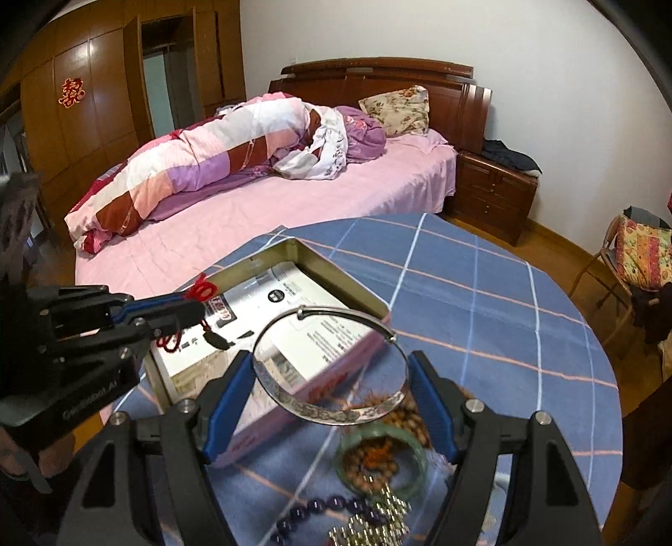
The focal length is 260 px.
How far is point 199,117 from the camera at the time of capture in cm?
221.8

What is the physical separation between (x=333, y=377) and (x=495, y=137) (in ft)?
6.433

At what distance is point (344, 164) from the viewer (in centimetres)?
97.2

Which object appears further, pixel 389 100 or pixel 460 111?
pixel 389 100

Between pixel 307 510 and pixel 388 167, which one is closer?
pixel 307 510

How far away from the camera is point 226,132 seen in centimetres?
76.4

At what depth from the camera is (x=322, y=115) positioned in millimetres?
1017

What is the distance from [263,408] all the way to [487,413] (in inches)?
5.32

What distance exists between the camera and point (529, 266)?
30.5 cm

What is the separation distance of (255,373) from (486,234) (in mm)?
1702

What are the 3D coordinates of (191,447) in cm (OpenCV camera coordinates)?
(-3.7, 4.4, 4.7)

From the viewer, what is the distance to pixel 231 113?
2.553ft

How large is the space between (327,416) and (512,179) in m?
1.624

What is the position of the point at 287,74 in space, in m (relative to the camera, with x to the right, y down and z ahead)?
(-0.473, -2.057, 2.055)

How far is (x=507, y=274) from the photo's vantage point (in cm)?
29.5

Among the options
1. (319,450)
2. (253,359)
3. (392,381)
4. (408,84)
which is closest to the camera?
(253,359)

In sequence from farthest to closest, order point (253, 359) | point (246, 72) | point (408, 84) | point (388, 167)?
point (246, 72), point (408, 84), point (388, 167), point (253, 359)

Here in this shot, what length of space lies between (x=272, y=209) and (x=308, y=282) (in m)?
0.514

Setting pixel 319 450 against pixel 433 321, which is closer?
pixel 319 450

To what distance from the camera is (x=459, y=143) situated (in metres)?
1.382

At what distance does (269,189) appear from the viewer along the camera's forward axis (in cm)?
85.4

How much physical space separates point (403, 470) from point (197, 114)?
3.258 meters

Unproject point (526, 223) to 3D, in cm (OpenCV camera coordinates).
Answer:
(144.0, -39.6, 154.2)
